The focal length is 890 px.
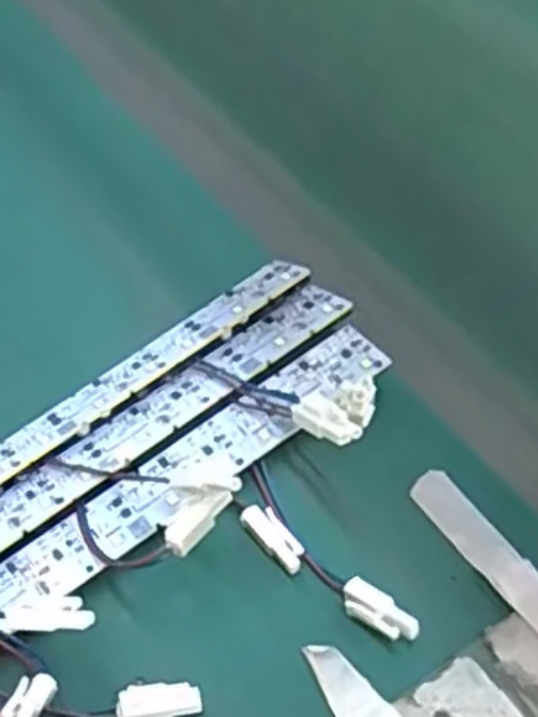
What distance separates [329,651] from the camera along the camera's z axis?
281mm

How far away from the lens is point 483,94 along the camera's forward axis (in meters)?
0.483

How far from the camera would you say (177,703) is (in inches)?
10.41

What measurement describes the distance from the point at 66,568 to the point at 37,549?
0.012 m

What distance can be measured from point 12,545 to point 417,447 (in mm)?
150

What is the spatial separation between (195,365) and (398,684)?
0.135m

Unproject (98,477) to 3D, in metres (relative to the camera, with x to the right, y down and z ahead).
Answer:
(-0.059, 0.041, 0.301)

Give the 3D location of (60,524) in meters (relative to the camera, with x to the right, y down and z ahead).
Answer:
(-0.071, 0.057, 0.295)

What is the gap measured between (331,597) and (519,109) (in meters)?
0.290

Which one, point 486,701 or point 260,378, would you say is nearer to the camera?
point 486,701

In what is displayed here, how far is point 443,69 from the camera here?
1.586 ft

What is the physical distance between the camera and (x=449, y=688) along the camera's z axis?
0.275m

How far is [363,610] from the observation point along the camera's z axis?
0.928 feet

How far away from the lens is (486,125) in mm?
479

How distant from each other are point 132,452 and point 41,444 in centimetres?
3.3

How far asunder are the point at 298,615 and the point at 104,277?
43.4 centimetres

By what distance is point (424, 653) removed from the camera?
11.12 inches

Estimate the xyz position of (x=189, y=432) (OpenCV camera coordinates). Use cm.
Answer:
(-2.8, 2.7, 31.6)

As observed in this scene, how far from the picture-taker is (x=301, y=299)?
35.6 cm
